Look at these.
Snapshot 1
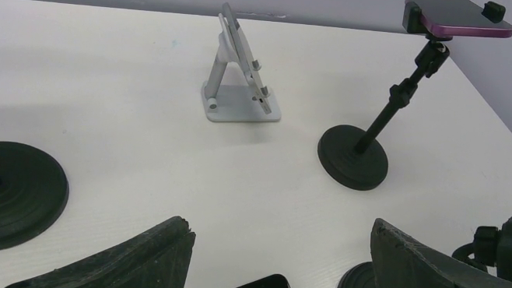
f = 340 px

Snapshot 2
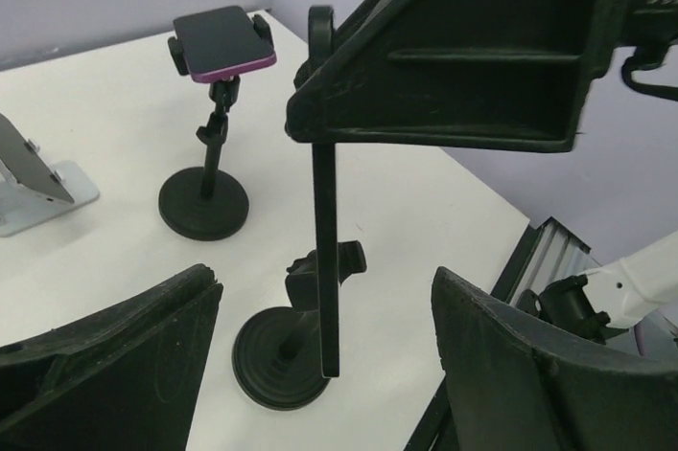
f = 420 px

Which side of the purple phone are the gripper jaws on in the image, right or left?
Right
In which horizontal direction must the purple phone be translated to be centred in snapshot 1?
Left
